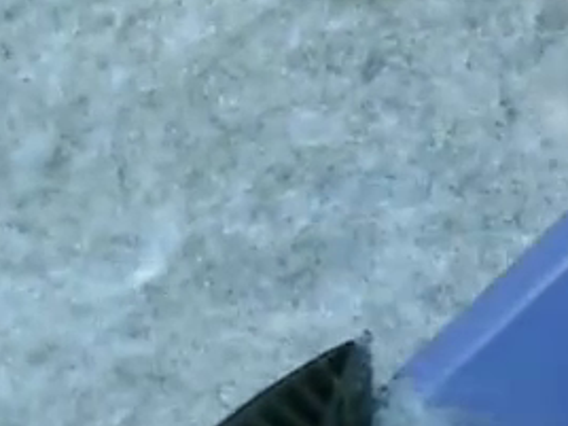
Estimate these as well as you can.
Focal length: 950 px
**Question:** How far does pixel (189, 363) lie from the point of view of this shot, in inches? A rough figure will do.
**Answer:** 6 inches

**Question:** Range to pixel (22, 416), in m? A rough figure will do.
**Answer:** 0.17 metres

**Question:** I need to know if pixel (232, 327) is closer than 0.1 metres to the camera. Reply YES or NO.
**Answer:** NO

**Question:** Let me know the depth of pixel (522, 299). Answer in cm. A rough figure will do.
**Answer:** 13 centimetres

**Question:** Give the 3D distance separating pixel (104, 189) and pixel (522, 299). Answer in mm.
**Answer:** 66 millimetres

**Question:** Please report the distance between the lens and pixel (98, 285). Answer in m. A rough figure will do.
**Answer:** 0.16 metres

